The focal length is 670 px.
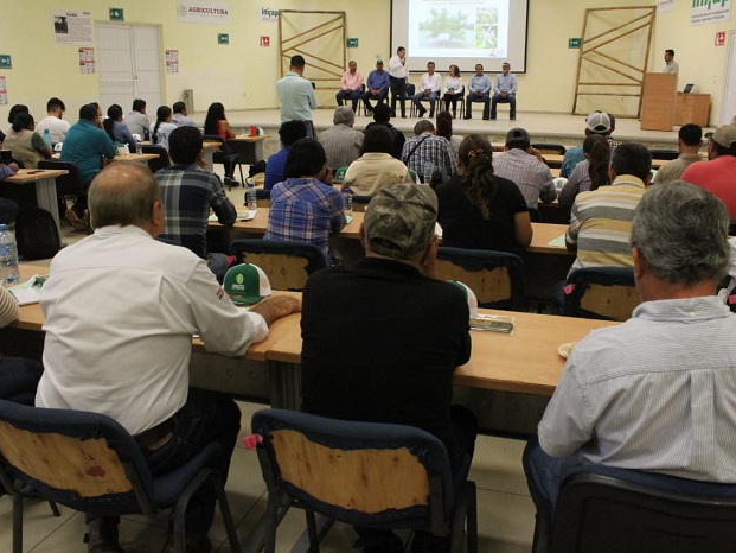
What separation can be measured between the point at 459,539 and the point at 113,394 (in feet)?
3.11

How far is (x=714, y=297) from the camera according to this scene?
1.31m

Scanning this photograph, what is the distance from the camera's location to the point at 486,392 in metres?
2.46

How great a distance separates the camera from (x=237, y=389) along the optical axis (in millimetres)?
2779

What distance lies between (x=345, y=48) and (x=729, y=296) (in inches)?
536

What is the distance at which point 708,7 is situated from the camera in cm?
1106

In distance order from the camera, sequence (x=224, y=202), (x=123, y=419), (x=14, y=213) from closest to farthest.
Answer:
(x=123, y=419)
(x=224, y=202)
(x=14, y=213)

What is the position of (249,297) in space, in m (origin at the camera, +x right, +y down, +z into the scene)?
(-0.42, 0.07, 2.40)

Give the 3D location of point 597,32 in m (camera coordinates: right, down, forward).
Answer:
(4.67, -4.95, 13.60)

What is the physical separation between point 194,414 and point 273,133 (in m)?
10.1

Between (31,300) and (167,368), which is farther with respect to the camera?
(31,300)

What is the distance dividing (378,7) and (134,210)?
13.8m

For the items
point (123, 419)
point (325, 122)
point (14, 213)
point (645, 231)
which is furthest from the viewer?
point (325, 122)

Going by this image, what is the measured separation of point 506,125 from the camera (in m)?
11.5

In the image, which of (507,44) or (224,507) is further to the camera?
(507,44)

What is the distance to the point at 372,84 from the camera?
1272cm

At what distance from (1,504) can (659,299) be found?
233cm

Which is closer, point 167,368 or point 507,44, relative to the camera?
point 167,368

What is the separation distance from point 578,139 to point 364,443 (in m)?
9.65

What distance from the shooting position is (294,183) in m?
3.35

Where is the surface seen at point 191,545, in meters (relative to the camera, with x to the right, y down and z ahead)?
(-0.55, 0.84, 2.11)

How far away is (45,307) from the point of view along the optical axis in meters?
1.82

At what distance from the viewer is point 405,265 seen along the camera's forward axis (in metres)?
1.66
